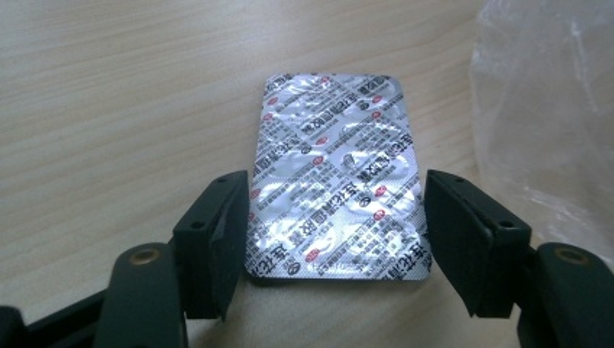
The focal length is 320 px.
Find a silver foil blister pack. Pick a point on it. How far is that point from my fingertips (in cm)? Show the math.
Where the fingertips would meet: at (333, 195), depth ≈ 11.4 cm
Silver foil blister pack: at (338, 219), depth ≈ 9.2 cm
Forward = object depth - fingertip depth = 9.2 - 11.4 = -2.2 cm
Right of the fingertips ≈ -0.1 cm
Down from the fingertips ≈ 0.6 cm
Distance = sqrt(forward^2 + right^2 + down^2) = sqrt((-2.2)^2 + (-0.1)^2 + 0.6^2) = 2.3 cm
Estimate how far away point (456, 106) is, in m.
0.149
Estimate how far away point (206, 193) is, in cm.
8.1
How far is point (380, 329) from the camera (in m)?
0.099
